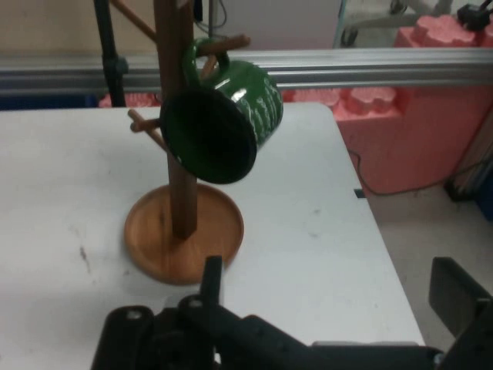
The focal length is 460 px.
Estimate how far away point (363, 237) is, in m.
0.619
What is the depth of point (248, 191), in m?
0.661
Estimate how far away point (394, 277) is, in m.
0.579
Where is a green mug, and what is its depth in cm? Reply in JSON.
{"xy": [216, 123], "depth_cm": 46.7}
